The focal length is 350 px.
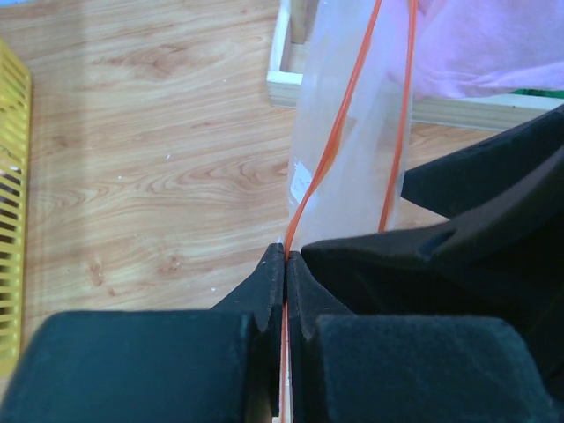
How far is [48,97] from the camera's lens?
459mm

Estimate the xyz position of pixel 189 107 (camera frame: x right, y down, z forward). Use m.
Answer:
(-0.128, -0.140, 0.446)

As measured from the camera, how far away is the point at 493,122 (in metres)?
0.404

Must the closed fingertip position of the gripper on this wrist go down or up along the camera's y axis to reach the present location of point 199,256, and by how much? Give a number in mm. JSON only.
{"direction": "down", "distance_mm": 29}

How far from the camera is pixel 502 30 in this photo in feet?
0.611

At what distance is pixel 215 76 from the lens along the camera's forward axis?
45.7cm

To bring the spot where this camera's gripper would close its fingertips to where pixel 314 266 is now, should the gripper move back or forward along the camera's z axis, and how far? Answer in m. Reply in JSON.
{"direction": "back", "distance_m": 0.020}

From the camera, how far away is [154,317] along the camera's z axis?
3.5 centimetres

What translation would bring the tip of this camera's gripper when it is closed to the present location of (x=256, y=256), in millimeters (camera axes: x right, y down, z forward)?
(-35, 29, 243)

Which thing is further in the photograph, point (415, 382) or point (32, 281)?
point (32, 281)

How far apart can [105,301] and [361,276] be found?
0.370 meters

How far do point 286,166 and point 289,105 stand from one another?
0.263 ft

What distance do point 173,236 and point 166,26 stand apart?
0.304m

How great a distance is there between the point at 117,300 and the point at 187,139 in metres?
0.208

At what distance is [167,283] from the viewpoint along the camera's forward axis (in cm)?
38.8

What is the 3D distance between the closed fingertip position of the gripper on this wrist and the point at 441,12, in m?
0.180

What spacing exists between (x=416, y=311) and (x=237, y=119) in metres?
0.388

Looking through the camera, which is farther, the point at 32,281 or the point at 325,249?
the point at 32,281

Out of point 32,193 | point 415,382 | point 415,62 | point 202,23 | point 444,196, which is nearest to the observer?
point 415,382

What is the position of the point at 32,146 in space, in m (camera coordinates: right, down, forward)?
(-0.331, -0.088, 0.440)

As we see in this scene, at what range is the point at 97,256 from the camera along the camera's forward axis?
399mm

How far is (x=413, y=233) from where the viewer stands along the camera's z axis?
9.1 centimetres

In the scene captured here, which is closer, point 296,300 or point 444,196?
point 296,300

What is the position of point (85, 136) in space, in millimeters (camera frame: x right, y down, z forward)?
(-262, -102, 441)

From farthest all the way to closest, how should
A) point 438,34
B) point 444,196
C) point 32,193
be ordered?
point 32,193
point 438,34
point 444,196

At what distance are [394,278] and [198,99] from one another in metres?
0.419

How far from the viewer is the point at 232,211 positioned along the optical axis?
16.03 inches
